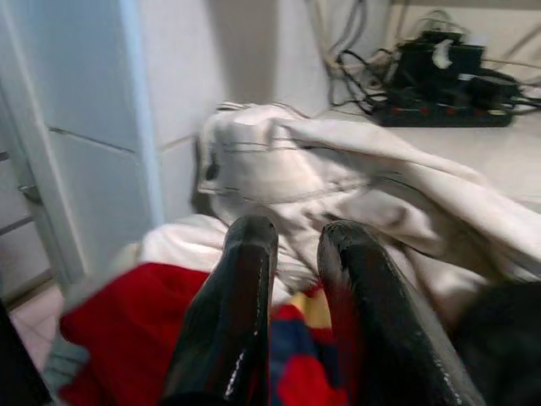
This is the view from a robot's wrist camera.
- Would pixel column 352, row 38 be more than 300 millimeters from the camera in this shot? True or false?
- true
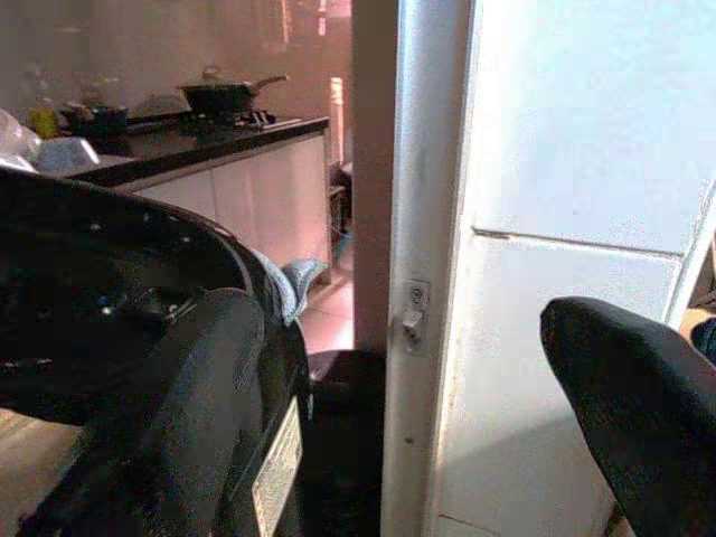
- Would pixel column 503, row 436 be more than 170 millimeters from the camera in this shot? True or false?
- true
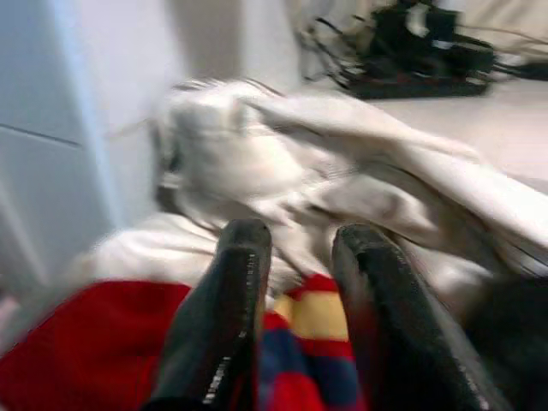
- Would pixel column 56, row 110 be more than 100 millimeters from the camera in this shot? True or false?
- true
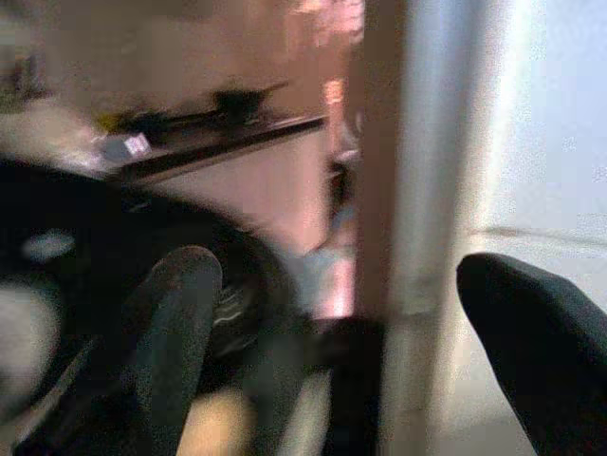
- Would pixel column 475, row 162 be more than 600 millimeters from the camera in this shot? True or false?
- false
